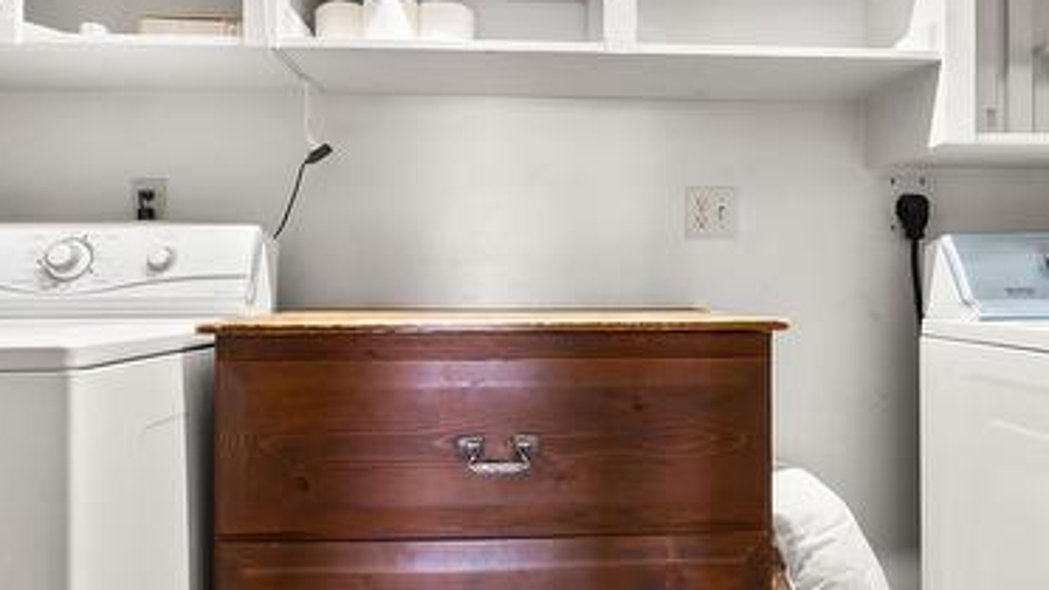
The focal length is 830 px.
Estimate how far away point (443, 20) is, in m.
1.437
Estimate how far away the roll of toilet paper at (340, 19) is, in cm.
142.6
